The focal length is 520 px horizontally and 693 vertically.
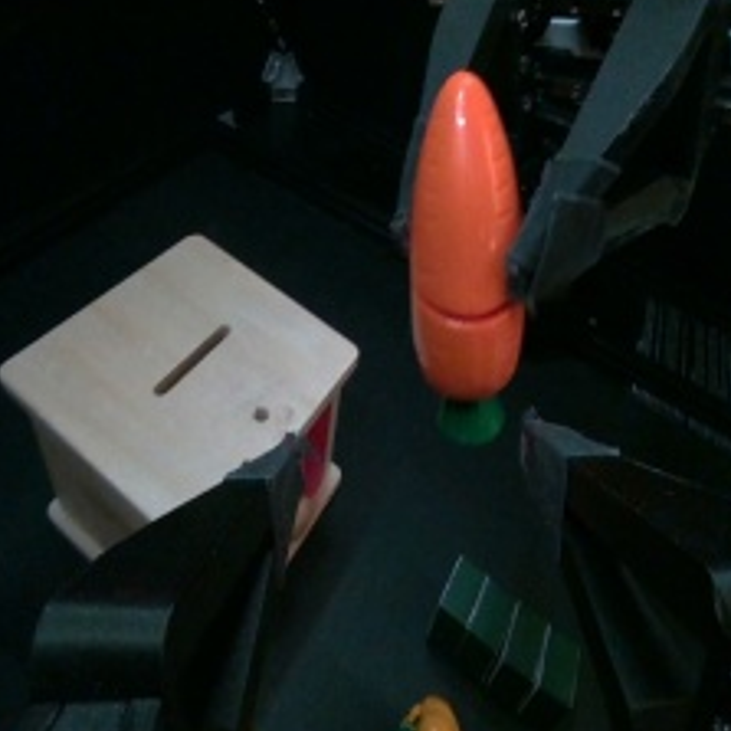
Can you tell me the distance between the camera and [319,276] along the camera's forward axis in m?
0.584

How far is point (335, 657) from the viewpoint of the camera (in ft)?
1.145

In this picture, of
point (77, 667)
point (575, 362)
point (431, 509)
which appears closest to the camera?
point (77, 667)

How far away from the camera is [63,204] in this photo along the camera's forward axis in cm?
52.8

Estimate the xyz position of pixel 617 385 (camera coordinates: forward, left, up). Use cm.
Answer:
(57.5, -28.9, -1.7)

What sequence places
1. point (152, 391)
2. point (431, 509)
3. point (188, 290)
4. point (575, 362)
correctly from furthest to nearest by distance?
point (575, 362) > point (431, 509) > point (188, 290) > point (152, 391)

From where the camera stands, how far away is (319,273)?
588 millimetres

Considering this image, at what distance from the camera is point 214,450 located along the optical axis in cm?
28.3

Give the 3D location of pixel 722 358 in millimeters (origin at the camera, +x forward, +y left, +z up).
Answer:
(665, -480, 7)

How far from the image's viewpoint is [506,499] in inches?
17.78

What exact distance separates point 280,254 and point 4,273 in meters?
0.263

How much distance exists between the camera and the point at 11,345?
44.8 centimetres

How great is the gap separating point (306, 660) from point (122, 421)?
0.168m

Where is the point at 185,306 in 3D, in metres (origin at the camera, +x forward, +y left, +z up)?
(0.344, 0.119, 0.029)

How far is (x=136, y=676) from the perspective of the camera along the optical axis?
0.231 ft

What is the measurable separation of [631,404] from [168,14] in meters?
0.623

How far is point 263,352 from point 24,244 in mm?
314

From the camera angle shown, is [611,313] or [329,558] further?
[611,313]

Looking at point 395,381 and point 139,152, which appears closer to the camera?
point 395,381

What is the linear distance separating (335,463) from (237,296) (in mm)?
143

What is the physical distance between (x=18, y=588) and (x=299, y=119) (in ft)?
2.020

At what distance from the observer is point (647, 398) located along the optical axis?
57.3cm

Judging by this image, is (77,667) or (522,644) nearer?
(77,667)
